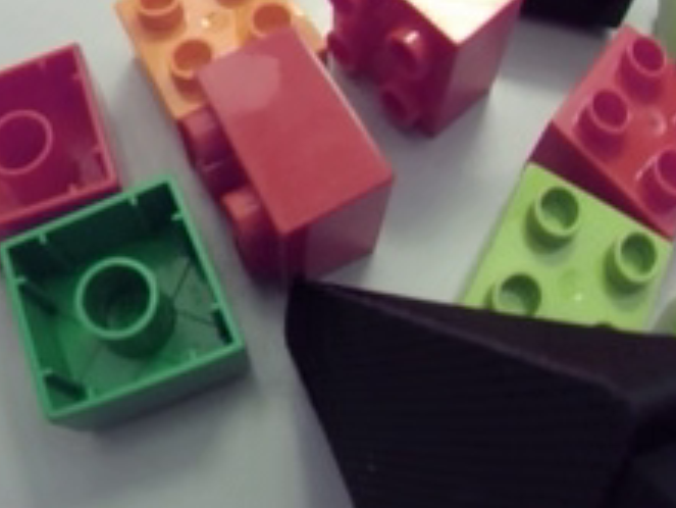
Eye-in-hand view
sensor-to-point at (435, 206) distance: 13.4 cm.
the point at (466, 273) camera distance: 13.0 cm.
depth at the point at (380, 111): 13.9 cm.
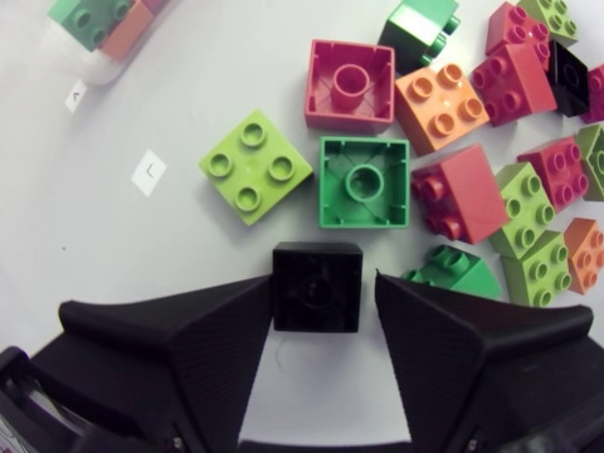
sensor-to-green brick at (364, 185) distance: 10.1 cm.
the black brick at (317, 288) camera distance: 9.9 cm.
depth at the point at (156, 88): 11.8 cm.
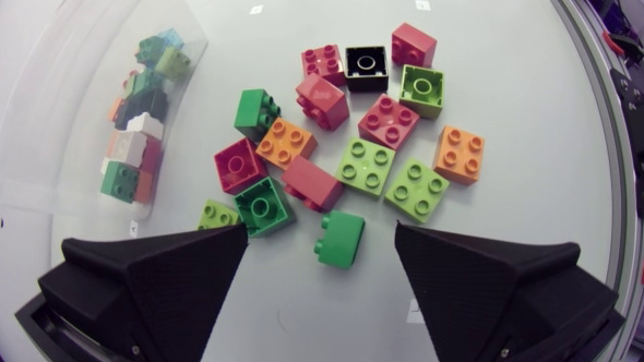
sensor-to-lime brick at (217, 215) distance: 17.0 cm.
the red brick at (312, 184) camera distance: 14.8 cm.
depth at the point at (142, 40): 15.0 cm.
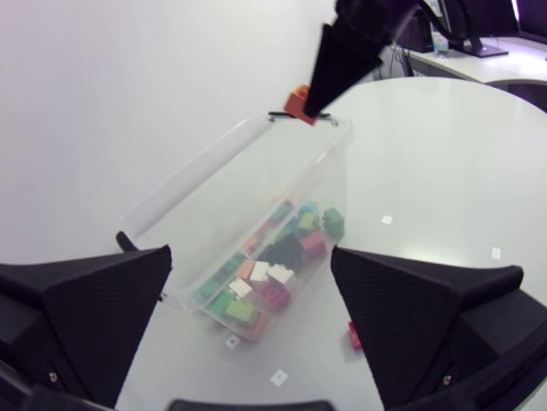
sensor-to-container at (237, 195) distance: 40.5 cm.
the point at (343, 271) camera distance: 9.9 cm.
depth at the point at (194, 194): 35.2 cm.
